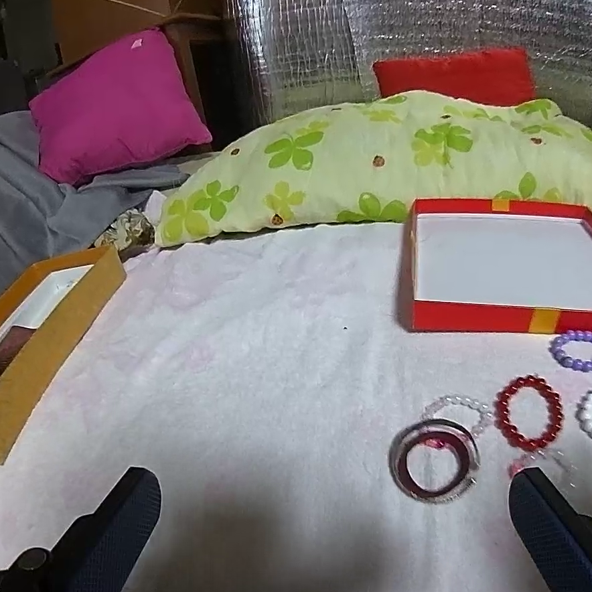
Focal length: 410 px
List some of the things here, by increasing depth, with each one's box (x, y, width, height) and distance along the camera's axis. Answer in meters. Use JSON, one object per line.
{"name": "dark red bangle", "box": [495, 375, 69, 76], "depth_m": 0.276}
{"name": "white bead bracelet", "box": [422, 394, 72, 44], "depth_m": 0.299}
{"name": "magenta pillow", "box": [29, 29, 183, 156], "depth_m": 0.682}
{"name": "red pillow", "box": [373, 48, 163, 58], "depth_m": 0.816}

